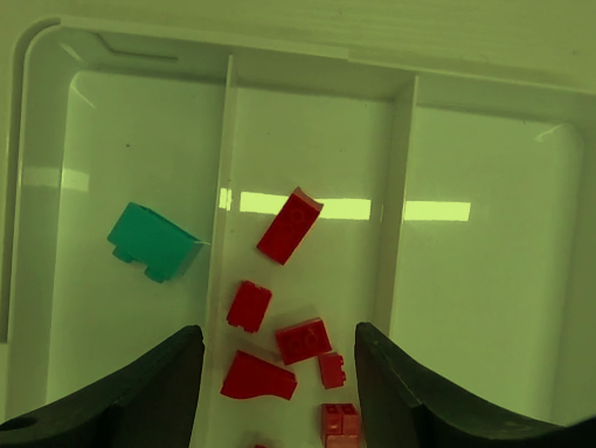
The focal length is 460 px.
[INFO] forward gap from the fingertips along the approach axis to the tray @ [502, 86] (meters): 0.110
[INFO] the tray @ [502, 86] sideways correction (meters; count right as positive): +0.097
